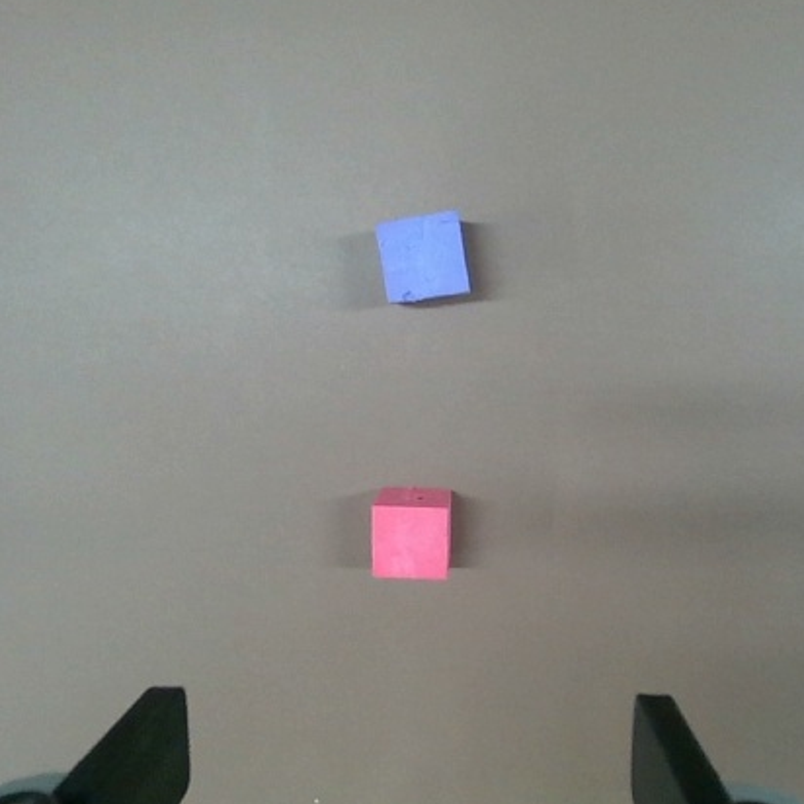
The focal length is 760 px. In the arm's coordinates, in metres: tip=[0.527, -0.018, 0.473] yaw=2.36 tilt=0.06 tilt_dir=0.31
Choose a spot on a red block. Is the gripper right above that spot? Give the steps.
Red block: pixel (410, 520)
Going straight down, the gripper lands at: (463, 444)
Offset right in the image ≈ -0.041 m
Offset up in the image ≈ -0.052 m
Image right, in the arm's axes = (cos(yaw), sin(yaw)) = (cos(2.36), sin(2.36)) = (-0.710, 0.704)
Image up, in the arm's axes = (-sin(yaw), cos(yaw)) = (-0.704, -0.710)
Move = offset right · image right + offset up · image up = -0.041 · (-0.710, 0.704) + (-0.052) · (-0.704, -0.710) = (0.066, 0.008) m
Target = tip + move = (0.527, -0.018) + (0.066, 0.008) = (0.593, -0.010) m
Distance to move = √(0.066² + 0.008²) = 0.066 m
Lined up (within 0.02 m)? 0.066 ≥ 0.02, so no
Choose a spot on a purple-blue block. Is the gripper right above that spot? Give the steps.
Purple-blue block: pixel (420, 248)
Going straight down, the gripper lands at: (463, 444)
Offset right in the image ≈ -0.027 m
Offset up in the image ≈ 0.154 m
Image right, in the arm's axes = (cos(yaw), sin(yaw)) = (cos(2.36), sin(2.36)) = (-0.710, 0.704)
Image up, in the arm's axes = (-sin(yaw), cos(yaw)) = (-0.704, -0.710)
Move = offset right · image right + offset up · image up = -0.027 · (-0.710, 0.704) + 0.154 · (-0.704, -0.710) = (-0.089, -0.128) m
Target = tip + move = (0.527, -0.018) + (-0.089, -0.128) = (0.438, -0.146) m
Distance to move = √((-0.089)² + (-0.128)²) = 0.156 m
Lined up (within 0.02 m)? 0.156 ≥ 0.02, so no
